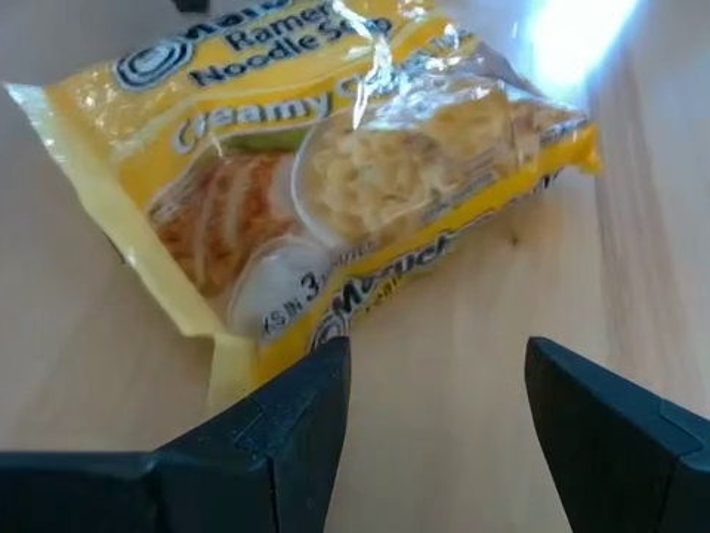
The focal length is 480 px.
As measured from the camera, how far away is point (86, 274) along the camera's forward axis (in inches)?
5.37

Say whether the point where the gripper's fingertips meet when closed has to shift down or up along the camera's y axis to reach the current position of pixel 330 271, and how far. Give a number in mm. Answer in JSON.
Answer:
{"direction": "up", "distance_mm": 19}

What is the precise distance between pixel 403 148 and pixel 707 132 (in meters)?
0.170

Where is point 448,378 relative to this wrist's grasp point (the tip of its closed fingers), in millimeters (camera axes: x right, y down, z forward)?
(7, 10, 19)

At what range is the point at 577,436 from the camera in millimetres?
78

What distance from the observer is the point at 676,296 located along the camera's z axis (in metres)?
0.149

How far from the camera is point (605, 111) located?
7.99 inches

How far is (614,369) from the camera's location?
13.2cm

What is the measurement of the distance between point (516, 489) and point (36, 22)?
9.38 inches

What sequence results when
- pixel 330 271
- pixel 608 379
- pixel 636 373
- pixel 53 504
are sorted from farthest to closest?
pixel 636 373 > pixel 330 271 > pixel 608 379 > pixel 53 504

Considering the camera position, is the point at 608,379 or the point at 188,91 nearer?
the point at 608,379

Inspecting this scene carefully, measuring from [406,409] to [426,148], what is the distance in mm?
67

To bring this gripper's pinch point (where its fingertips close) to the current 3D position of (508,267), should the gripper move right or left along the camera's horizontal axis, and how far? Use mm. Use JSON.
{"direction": "right", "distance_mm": 31}

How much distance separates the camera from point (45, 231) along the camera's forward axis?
0.143 meters

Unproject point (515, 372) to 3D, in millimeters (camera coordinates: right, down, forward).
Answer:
(45, 29, 130)

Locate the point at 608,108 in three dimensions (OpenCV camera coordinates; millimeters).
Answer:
(113, -70, 205)

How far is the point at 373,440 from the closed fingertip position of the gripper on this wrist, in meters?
0.028

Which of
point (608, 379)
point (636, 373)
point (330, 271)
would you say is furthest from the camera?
point (636, 373)

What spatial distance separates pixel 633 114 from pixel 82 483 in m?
0.236

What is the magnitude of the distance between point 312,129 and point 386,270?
0.131 feet

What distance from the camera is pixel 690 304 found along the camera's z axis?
0.148 m

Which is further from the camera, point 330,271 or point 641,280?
point 641,280

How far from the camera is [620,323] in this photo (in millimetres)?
141

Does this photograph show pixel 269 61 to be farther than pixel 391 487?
Yes

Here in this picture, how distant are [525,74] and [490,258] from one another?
0.109m

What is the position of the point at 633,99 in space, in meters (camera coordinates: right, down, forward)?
(0.128, -0.077, 0.210)

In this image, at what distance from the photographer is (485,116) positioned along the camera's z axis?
0.131 metres
